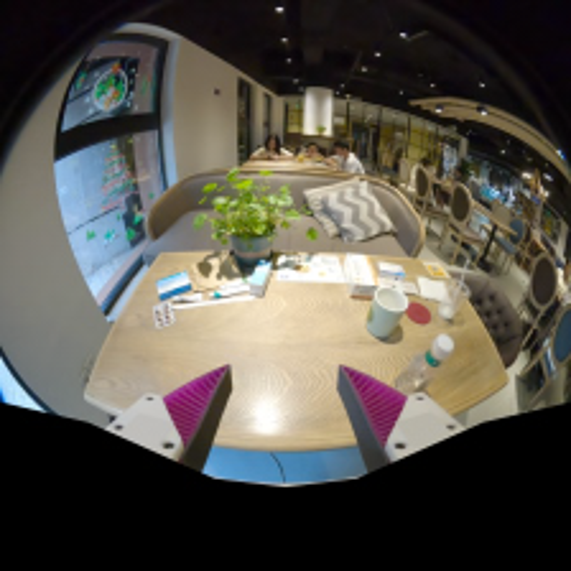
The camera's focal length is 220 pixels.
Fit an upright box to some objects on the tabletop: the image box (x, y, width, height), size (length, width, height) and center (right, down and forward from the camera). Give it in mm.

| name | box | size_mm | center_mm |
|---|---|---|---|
| white mug | [367, 288, 41, 51] | [97, 86, 97] | [242, 69, 497] |

